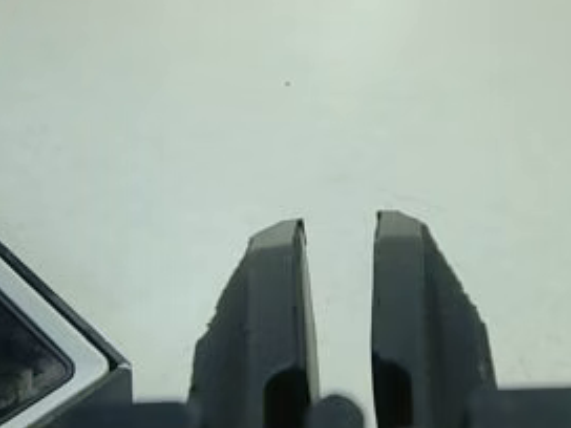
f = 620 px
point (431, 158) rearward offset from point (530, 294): 66 millimetres
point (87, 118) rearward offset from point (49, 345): 118 millimetres
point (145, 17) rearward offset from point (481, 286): 129 millimetres
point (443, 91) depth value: 377 millimetres
